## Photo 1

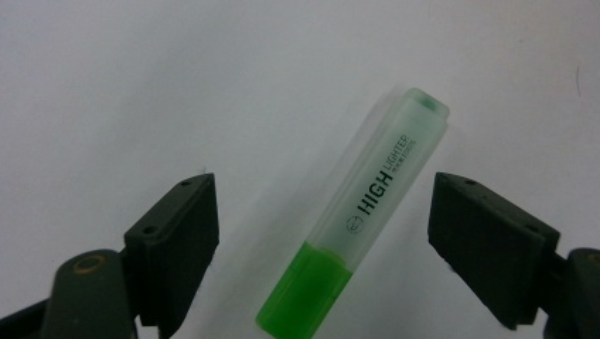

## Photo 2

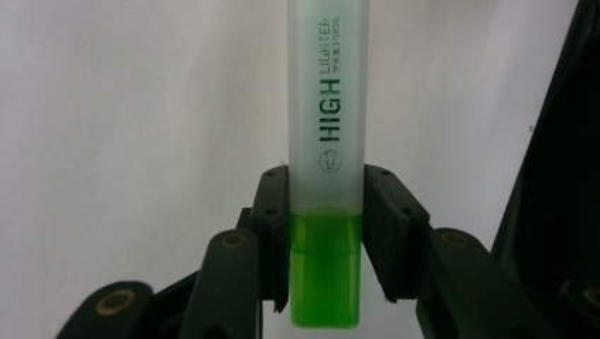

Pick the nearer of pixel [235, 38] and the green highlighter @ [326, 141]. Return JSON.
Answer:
{"estimate": "green highlighter @ [326, 141]"}
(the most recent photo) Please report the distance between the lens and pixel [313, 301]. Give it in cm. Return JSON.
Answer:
{"estimate_cm": 8.5}
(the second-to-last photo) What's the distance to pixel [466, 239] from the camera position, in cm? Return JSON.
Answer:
{"estimate_cm": 8.4}
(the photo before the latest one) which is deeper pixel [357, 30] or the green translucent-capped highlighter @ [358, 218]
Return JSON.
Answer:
{"estimate": "pixel [357, 30]"}
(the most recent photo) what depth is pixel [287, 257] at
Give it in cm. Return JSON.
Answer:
{"estimate_cm": 7.5}
